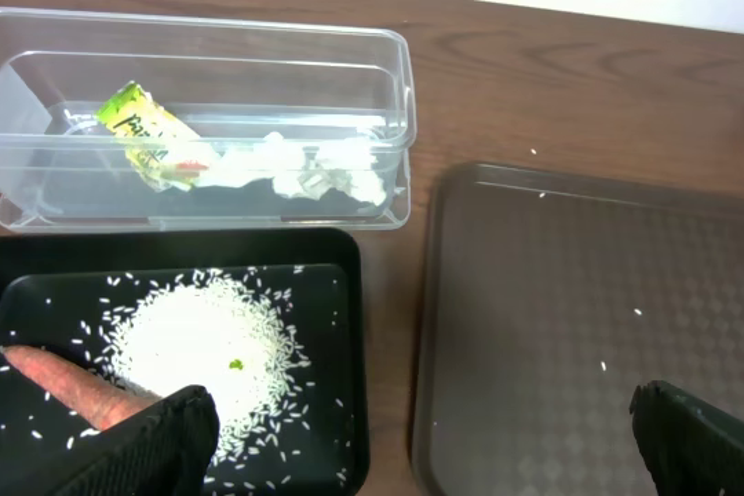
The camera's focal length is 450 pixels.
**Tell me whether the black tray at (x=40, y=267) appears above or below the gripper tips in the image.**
Above

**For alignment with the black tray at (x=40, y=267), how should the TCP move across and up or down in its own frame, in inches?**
Left 11.2 inches, down 3.4 inches

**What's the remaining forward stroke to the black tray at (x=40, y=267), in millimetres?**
Around 220 millimetres

